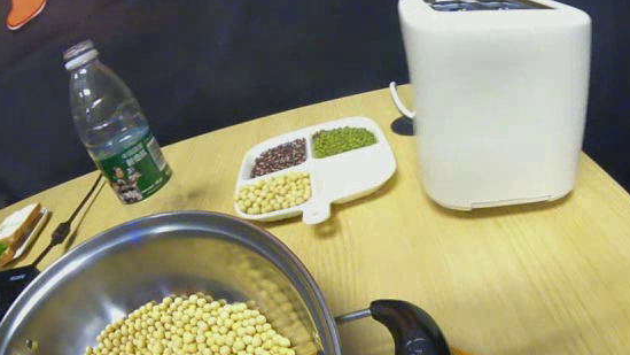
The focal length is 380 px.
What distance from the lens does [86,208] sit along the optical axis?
44.9cm

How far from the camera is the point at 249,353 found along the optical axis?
7.01 inches

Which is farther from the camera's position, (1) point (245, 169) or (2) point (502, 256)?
(1) point (245, 169)

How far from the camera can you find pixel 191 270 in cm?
22.3

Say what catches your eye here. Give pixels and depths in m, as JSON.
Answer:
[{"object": "pot", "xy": [103, 293], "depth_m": 0.218}]

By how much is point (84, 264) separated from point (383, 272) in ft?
0.679

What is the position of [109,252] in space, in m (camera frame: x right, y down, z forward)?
(-0.143, 0.054, 0.218)

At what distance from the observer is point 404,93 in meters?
0.458

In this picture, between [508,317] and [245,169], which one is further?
[245,169]

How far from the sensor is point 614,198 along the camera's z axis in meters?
0.207

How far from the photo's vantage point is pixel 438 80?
0.623 ft

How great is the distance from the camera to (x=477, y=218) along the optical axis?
0.780ft

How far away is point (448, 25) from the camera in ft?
0.553

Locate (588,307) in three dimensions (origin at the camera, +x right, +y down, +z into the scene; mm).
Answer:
(150, 82, 150)

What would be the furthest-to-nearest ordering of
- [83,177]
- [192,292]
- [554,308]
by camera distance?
[83,177]
[192,292]
[554,308]

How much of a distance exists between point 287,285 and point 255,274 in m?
0.031

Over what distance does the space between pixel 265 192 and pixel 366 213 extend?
0.293ft

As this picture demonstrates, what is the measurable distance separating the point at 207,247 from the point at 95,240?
0.087 metres
